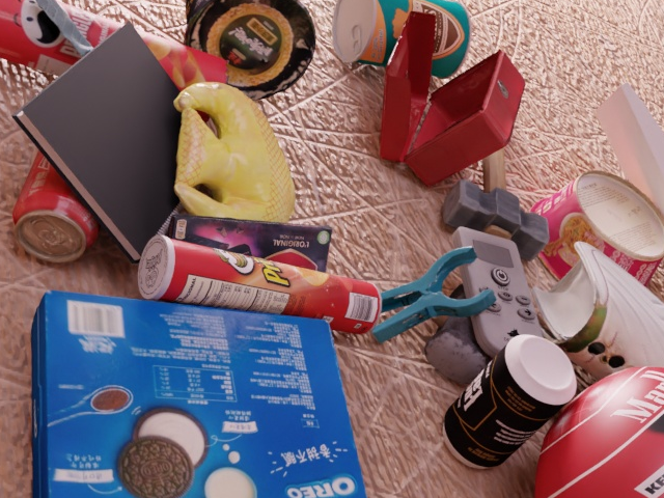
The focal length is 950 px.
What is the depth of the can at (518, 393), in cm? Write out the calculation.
Opposite edges: (455, 455), (561, 349)
Real size across the line of sight ≈ 13.3 cm
Size in the image = √((561 - 455)² + (455 - 349)²) = 150 px
Distance = focal length · real size / size in the image = 950 · 13.3 / 150 = 84.2 cm
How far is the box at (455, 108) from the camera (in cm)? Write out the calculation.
Opposite edges: (491, 55), (436, 184)
Real size across the line of sight ≈ 16.2 cm
Size in the image = √((491 - 436)² + (184 - 55)²) = 140 px
Distance = focal length · real size / size in the image = 950 · 16.2 / 140 = 109.9 cm
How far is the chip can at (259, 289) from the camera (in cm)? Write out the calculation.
Opposite edges: (138, 263), (381, 305)
Real size across the line of sight ≈ 21.2 cm
Size in the image = √((381 - 138)² + (305 - 263)²) = 247 px
Distance = focal length · real size / size in the image = 950 · 21.2 / 247 = 81.5 cm
